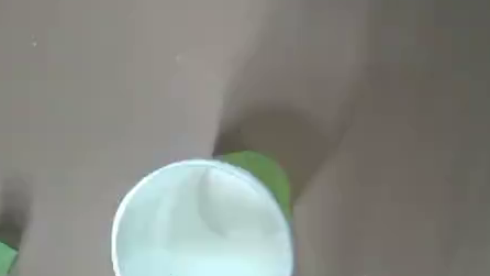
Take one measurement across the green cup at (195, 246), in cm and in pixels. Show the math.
True size ≈ 7.0 cm
Endpoints: (111, 251), (292, 242)
Size in the image = √((292 − 111)² + (251 − 242)²) = 181 px
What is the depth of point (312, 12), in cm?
23.6
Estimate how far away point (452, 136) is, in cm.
23.8
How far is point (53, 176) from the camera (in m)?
0.266
